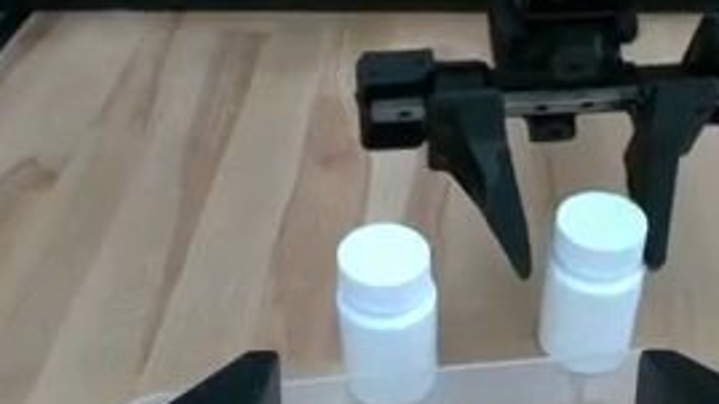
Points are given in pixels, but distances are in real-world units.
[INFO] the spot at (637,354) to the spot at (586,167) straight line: 139 mm.
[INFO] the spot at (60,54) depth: 613 mm.
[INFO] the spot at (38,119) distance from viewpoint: 550 mm.
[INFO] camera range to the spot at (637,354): 376 mm.
